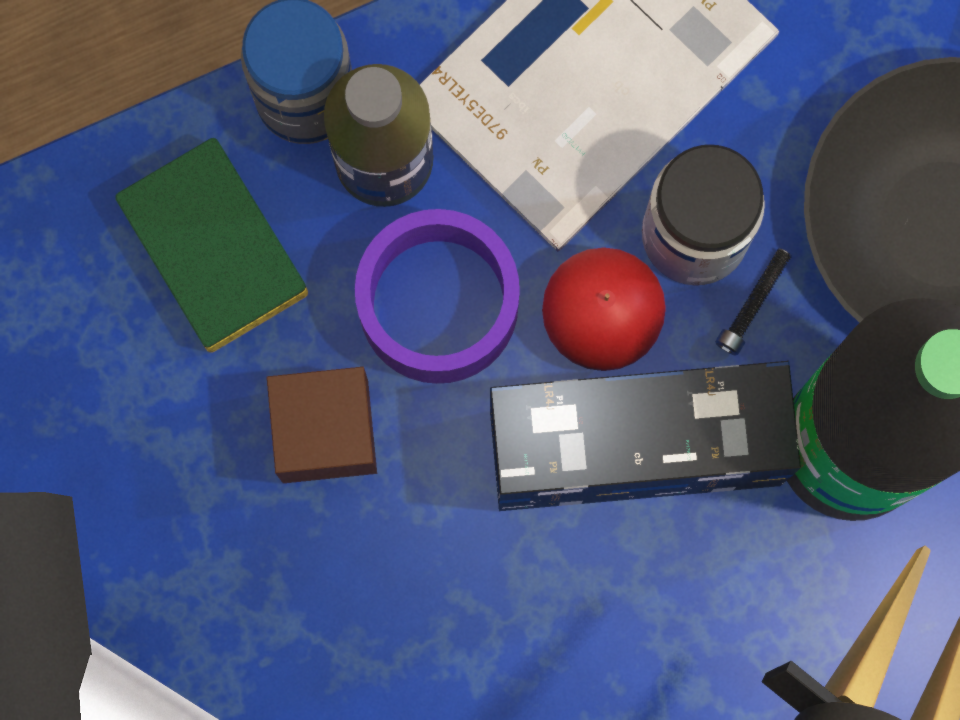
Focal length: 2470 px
Prompt: How far off is the jar seen at (702,214) from whoever took this picture, in m?
Response: Maybe 1.35 m.

Prompt: Give me the depth of the box seen at (644,435). [m]
Response: It's 1.34 m away.

Prompt: Which is further off, the spot at pixel (937,712) or the spot at pixel (81,109)?
Response: Probably the spot at pixel (81,109).

Prompt: what is distance between the spot at pixel (232,269) and the box seen at (644,435)
[m]
Response: It's about 0.26 m.

